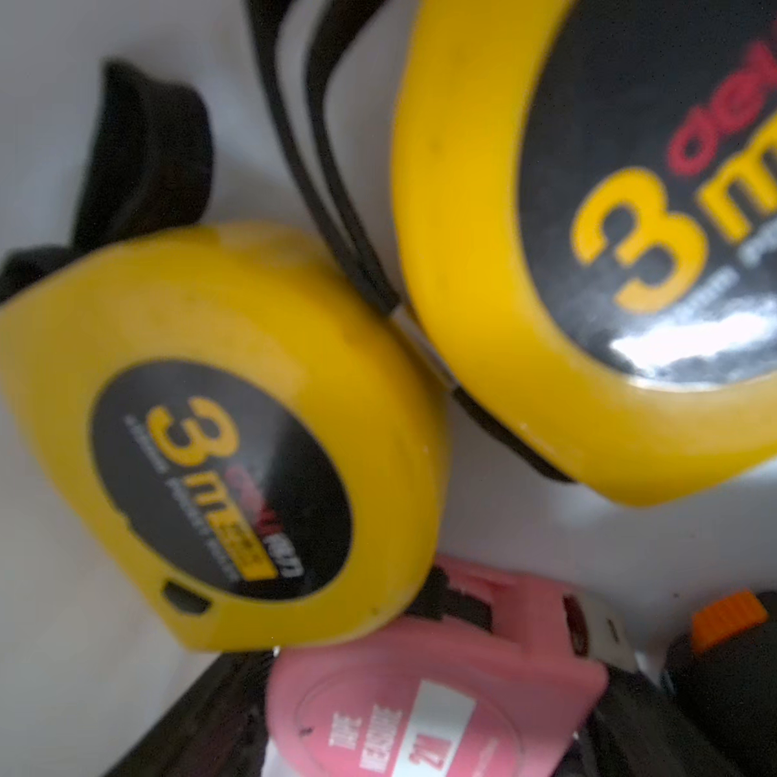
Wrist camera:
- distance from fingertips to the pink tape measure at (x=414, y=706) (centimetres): 2.4
